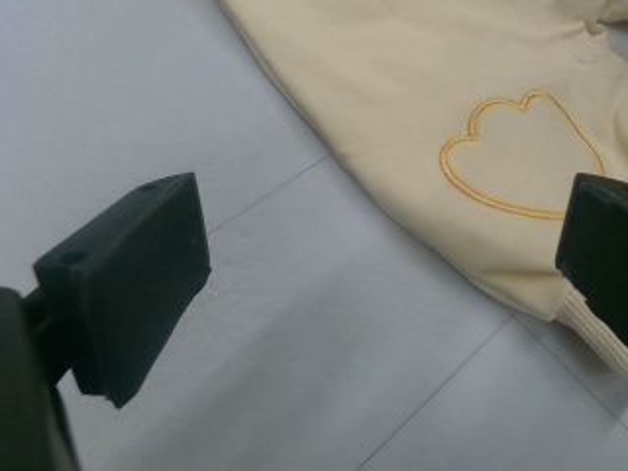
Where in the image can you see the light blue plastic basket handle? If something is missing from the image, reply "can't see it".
can't see it
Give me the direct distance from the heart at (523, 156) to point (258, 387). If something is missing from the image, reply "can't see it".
about 12.4 cm
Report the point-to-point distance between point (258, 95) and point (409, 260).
about 9.9 cm
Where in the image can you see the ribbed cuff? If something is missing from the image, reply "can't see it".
(603, 344)
